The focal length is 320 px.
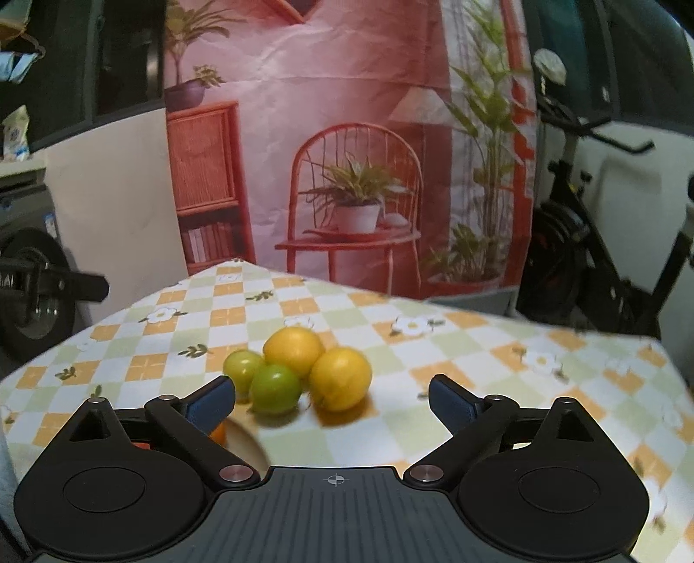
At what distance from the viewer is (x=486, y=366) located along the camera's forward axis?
0.337 metres

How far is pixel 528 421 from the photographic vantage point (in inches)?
2.89

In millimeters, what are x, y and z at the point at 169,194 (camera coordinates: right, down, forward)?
(-602, -403, 1045)

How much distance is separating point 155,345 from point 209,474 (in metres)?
0.411

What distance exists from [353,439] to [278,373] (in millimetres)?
89

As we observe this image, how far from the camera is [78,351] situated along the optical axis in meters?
0.381

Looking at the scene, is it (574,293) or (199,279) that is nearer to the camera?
(199,279)

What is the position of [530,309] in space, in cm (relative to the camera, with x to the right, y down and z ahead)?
(86.4, 2.8, 122.8)

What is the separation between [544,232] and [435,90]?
2.313ft

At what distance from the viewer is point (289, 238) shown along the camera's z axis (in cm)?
93.5

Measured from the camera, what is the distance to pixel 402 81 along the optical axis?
2.568 feet

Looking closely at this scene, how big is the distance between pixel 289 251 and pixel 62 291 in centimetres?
81.6

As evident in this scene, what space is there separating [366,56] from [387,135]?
0.841ft

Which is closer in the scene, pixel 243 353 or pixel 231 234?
pixel 243 353

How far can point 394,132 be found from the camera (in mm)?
852

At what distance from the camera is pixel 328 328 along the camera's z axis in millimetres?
434

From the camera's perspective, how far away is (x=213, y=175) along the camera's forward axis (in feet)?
2.624

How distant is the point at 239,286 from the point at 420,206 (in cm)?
66.3

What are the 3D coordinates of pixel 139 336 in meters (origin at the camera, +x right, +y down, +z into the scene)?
(-0.288, 0.051, 0.422)

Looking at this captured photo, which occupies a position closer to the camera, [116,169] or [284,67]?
[284,67]

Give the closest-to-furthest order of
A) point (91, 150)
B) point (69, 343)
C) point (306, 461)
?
point (306, 461)
point (69, 343)
point (91, 150)

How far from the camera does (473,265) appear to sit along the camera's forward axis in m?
1.103

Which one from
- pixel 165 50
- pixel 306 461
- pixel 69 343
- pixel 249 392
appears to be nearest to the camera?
pixel 306 461
